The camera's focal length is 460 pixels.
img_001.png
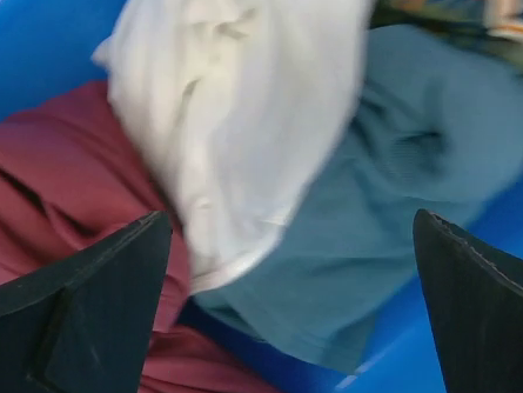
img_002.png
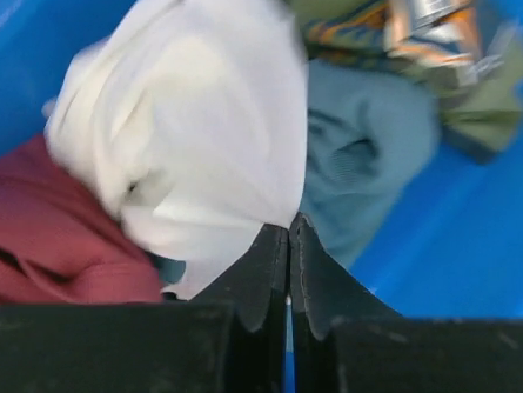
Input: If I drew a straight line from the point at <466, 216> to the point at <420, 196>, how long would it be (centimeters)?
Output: 4 centimeters.
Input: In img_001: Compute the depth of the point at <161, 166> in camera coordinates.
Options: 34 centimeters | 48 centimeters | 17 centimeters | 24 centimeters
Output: 24 centimeters
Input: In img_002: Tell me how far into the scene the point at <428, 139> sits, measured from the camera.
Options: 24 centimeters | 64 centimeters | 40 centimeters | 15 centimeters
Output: 24 centimeters
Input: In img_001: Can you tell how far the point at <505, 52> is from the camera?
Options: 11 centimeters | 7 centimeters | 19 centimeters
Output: 19 centimeters
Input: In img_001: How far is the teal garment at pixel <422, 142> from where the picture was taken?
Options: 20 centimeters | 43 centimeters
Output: 20 centimeters
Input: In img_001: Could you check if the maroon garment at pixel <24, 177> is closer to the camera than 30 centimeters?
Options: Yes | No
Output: Yes
